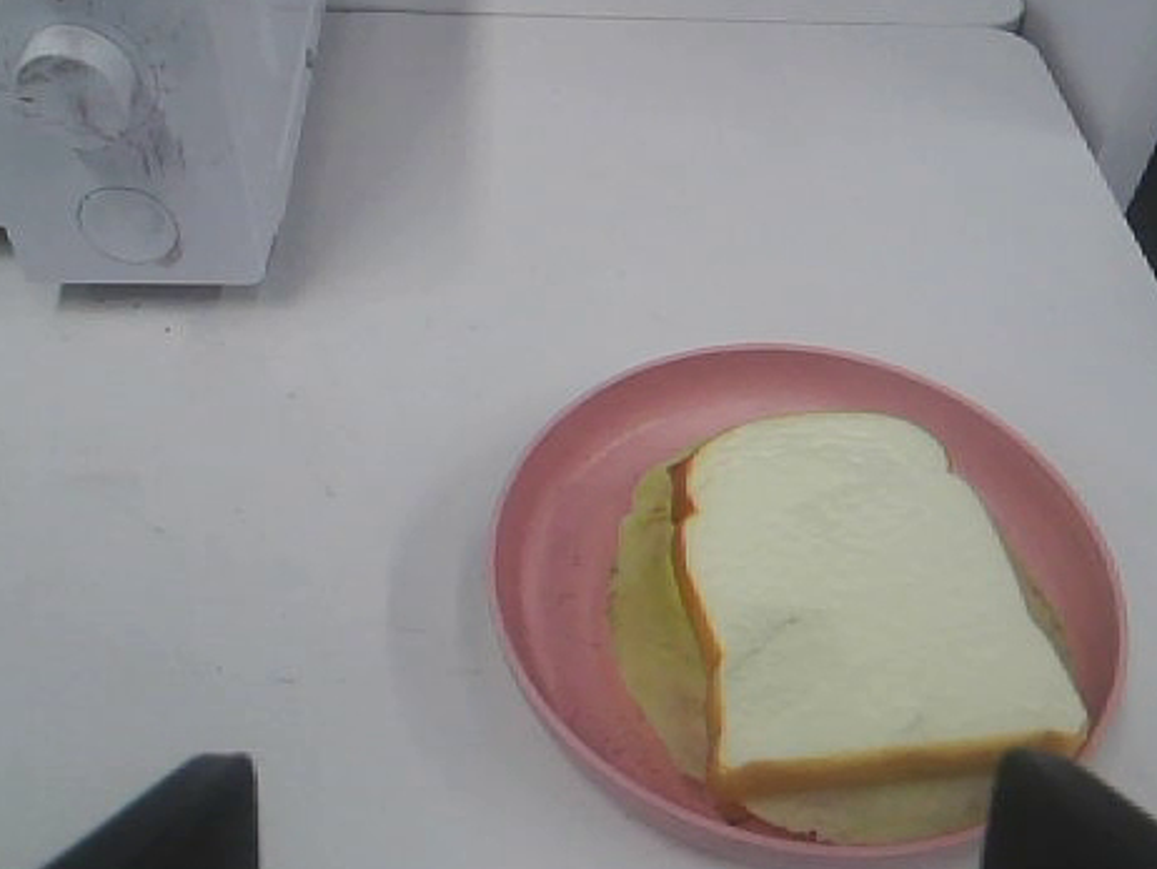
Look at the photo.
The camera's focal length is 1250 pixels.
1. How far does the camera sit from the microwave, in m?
Roughly 0.426 meters from the viewpoint.
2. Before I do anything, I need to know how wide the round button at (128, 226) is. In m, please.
Best guess: 0.035 meters.
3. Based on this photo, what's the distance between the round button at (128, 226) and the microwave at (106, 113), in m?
It's about 0.062 meters.
